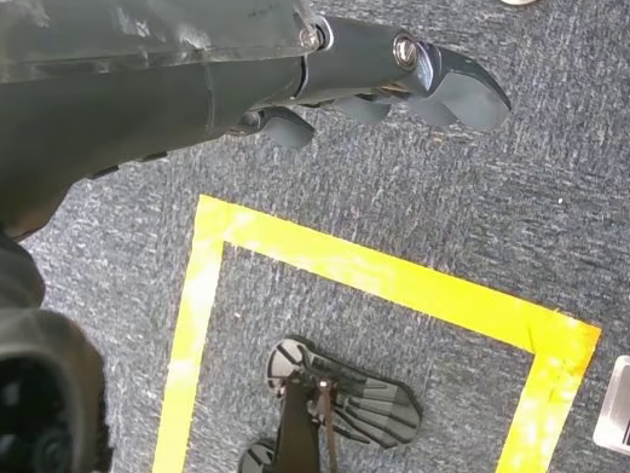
Question: Say how far the surface at (584,283) is from the surface at (62,253). In millimetres, please.
Answer: 830mm

Question: how far away is the surface at (116,257) from the camera in this shot
In millimetres, please.
Answer: 885mm

Question: What's the depth of the surface at (200,265) in this frame? In millimetres, please.
Answer: 807mm

Question: Give the 3D distance separating the surface at (334,211) and the surface at (200,265). In millimetres, please.
Answer: 241mm

Question: Give an estimate of the distance between the surface at (116,257) and the surface at (497,421). In millimetres, please.
Answer: 636mm

Question: Which is nearer to the camera, would you say: the surface at (628,253) or the surface at (497,421)?
Answer: the surface at (628,253)

Question: Farther one, the surface at (584,283) or the surface at (334,211)?
Answer: the surface at (334,211)

Question: Is the separation between the surface at (62,253) and the camera under 410mm?
Answer: no

